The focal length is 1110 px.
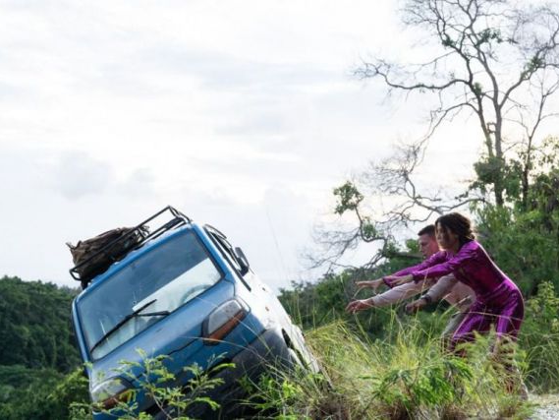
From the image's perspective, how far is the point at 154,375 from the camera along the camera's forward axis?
286 inches

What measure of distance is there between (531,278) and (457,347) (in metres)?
19.6

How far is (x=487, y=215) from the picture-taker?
2578 cm

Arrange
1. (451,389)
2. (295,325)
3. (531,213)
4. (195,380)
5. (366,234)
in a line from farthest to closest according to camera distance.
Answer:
(366,234)
(531,213)
(295,325)
(195,380)
(451,389)

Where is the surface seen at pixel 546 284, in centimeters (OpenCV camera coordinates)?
(508, 142, 2101)

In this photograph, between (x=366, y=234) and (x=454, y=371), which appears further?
(x=366, y=234)

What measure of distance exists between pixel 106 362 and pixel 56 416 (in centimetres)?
4232

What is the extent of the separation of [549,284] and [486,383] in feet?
51.7

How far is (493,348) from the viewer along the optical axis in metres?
6.37

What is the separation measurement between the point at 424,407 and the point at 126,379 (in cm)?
211

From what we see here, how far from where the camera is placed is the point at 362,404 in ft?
20.9

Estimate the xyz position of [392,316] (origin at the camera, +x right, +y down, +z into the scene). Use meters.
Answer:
(0.71, 0.67, 6.96)

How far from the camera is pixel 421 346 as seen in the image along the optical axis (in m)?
7.03

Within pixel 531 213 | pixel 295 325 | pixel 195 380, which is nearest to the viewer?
pixel 195 380

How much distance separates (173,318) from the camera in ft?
25.9

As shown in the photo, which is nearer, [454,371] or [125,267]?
[454,371]

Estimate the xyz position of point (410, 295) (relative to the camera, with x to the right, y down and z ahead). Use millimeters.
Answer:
(893, 584, 7557)

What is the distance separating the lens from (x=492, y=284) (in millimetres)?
7312

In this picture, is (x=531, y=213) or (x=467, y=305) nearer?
(x=467, y=305)

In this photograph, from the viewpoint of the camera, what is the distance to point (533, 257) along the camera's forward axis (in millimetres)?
25138

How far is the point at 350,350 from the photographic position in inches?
289

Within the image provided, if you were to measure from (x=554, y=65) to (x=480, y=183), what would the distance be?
576cm

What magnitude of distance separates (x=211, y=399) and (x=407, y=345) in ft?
4.37
